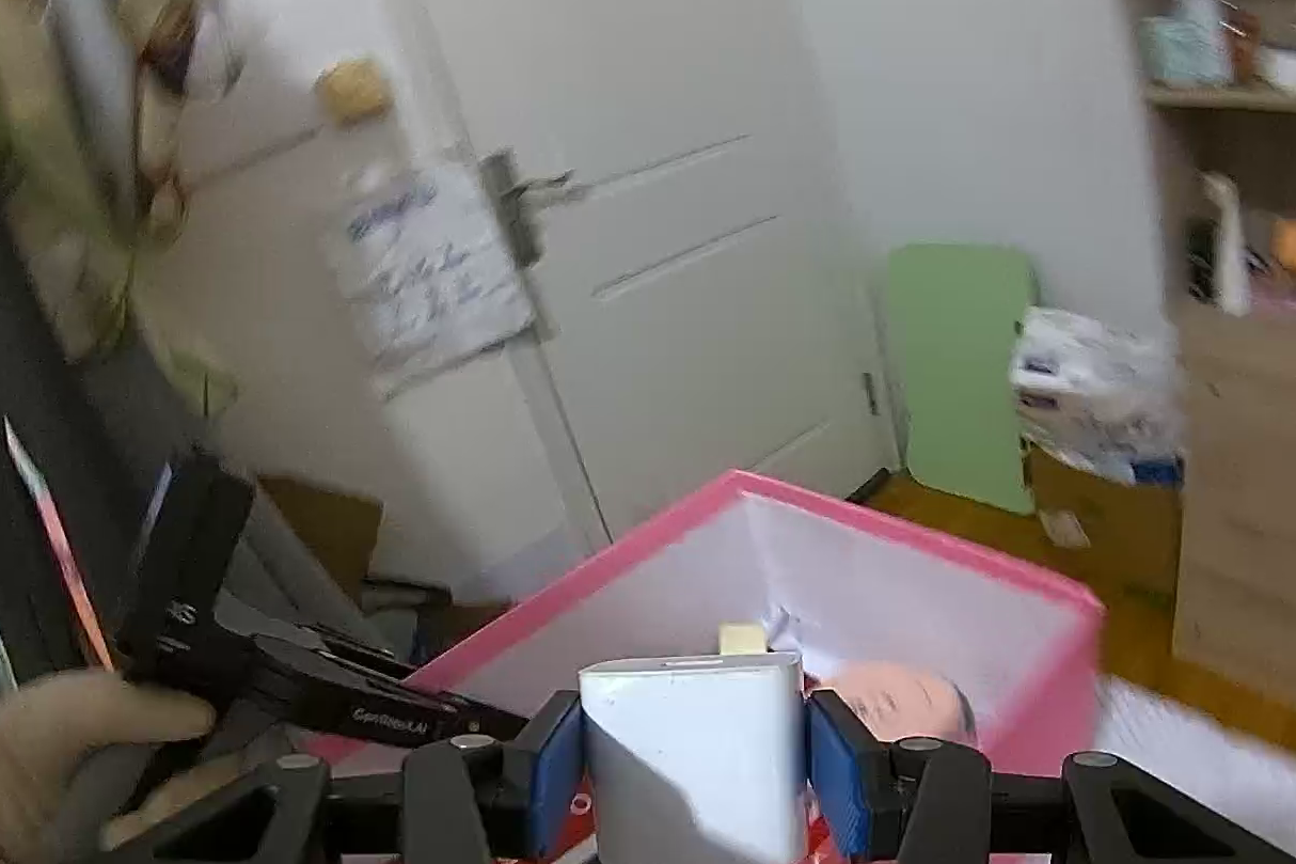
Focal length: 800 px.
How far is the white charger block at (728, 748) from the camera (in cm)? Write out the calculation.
True size ≈ 3.4 cm
Edge pixels: (587, 758), (806, 744)
Size in the image = √((806 − 587)² + (758 − 744)²) = 219 px
Depth = focal length × true size ÷ size in the image = 800 × 3.4 ÷ 219 = 12.4 cm
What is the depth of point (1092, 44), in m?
1.030
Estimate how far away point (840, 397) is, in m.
1.794
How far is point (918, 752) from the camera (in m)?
0.097
